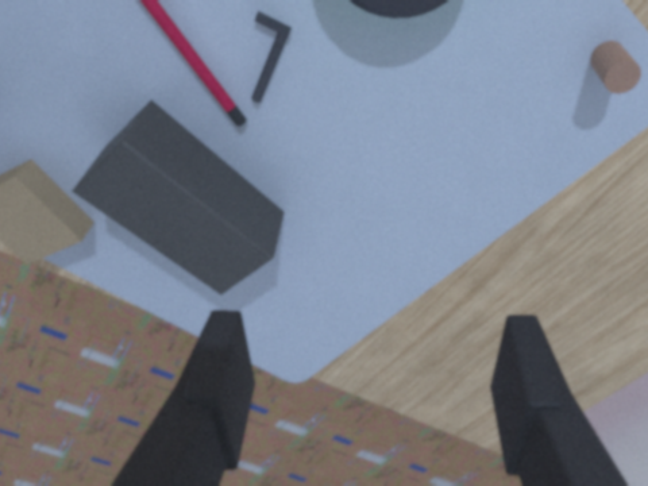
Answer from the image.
Query: In terms of depth, which comes first from the camera: the box at (27,212) or the cap at (614,66)?
Result: cap
Query: What's the camera's distance to the hex key at (273,54)? Answer in centimeters. Just the number.
Result: 34.4
Query: What is the range offset of the spot at (141,311) behind the pen at (193,60)? Answer in centimeters. Just the number.
Result: 148.1
Query: If I drew a straight line from the box at (27,212) to the hex key at (273,54), how long would it be? Answer in centimeters. Just the number.
Result: 21.5
